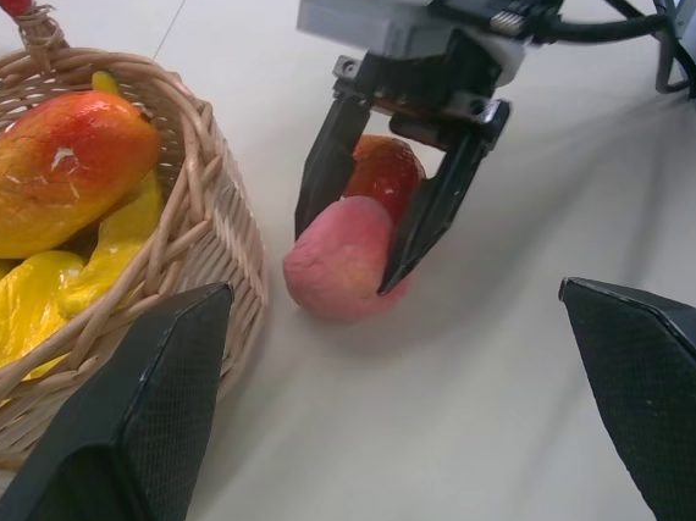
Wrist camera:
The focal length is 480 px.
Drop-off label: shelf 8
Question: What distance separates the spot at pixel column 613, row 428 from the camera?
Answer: 83 millimeters

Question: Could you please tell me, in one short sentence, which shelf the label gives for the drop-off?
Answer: The label gives shelf 8 for the drop-off.

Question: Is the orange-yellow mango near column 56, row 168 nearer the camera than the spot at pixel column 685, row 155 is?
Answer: yep

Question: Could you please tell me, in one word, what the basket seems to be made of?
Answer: Wicker

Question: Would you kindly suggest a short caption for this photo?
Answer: Robot gripper beside a fruit basket

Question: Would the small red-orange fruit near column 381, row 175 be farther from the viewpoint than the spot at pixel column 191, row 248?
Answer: yep

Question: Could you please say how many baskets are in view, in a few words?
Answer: Just one basket

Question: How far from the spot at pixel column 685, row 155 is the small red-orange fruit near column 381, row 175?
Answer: 193 millimeters

